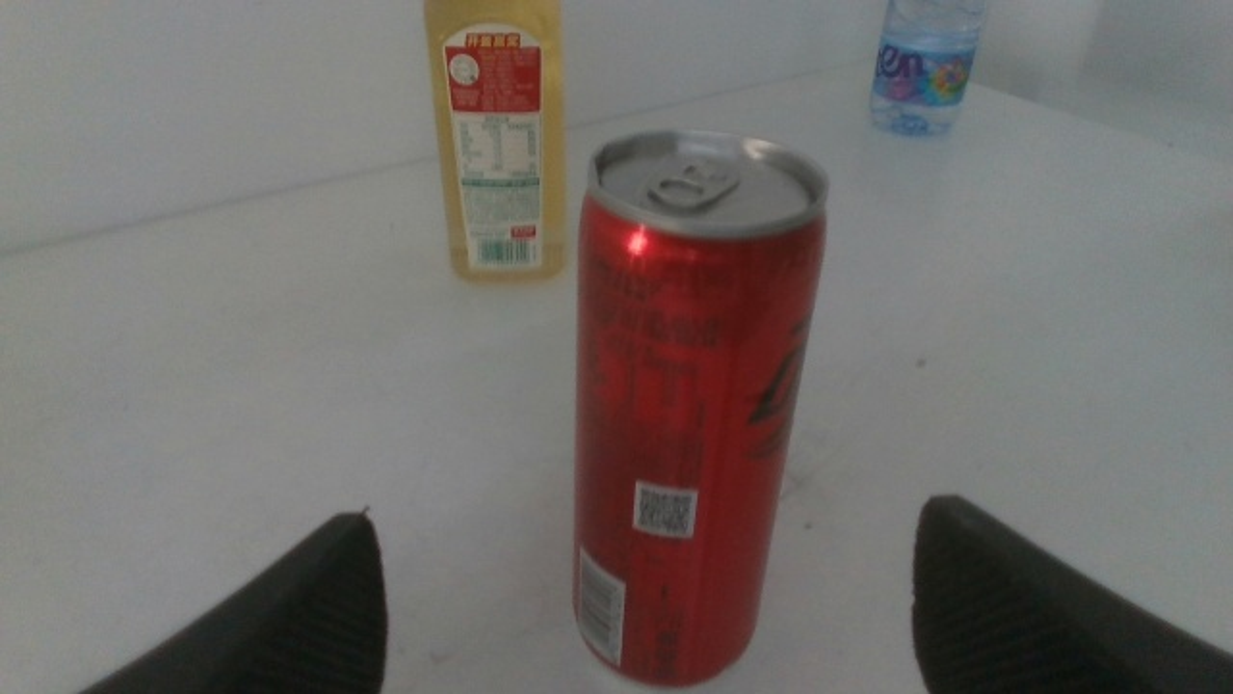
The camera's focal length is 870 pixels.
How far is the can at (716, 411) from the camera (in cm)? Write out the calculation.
Physical span ≈ 5.2 cm
Edges: (577, 400), (792, 418)
Span in the image = √((792 - 577)² + (418 - 400)²) = 216 px
Depth = focal length × physical span / span in the image = 870 × 5.2 / 216 = 20.9 cm
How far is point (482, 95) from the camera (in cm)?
38.8
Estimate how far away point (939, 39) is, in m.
0.58
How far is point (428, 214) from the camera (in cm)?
53.4
